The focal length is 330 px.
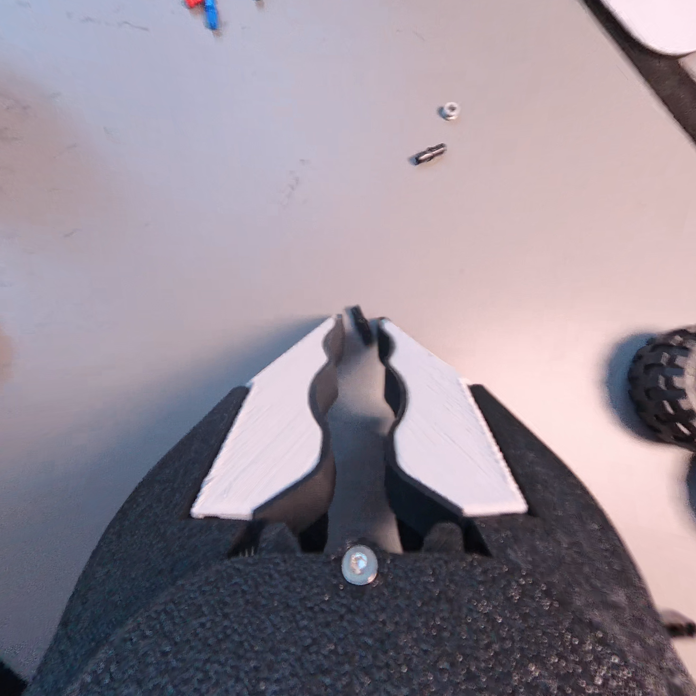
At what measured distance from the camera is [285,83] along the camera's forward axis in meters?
0.17

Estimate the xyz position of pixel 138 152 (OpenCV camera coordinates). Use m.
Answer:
(-0.100, -0.094, 0.166)

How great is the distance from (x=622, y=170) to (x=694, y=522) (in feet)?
0.59

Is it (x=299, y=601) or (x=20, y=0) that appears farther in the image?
(x=20, y=0)

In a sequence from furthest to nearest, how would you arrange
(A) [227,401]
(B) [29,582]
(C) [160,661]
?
(B) [29,582], (A) [227,401], (C) [160,661]

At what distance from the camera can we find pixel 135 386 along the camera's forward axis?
149mm

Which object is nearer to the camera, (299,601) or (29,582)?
(299,601)

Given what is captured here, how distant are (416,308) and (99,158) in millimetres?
168

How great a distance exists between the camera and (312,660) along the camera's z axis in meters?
0.04

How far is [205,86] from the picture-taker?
172 mm

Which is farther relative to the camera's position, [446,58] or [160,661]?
[446,58]

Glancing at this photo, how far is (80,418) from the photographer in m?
0.15

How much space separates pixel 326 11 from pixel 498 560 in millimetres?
255

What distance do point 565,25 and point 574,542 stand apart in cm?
26.8

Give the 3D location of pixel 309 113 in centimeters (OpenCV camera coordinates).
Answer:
(-1.9, -12.0, 17.2)

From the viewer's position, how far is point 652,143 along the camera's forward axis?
0.17 m

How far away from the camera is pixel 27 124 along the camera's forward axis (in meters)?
0.17

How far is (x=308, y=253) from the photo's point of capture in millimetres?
160

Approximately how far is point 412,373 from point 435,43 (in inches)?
7.65

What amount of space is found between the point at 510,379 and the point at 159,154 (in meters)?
0.20

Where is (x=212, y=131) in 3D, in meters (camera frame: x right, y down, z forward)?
(-0.067, -0.107, 0.169)

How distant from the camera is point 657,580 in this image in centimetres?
13.7

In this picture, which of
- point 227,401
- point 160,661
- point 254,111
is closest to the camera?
point 160,661
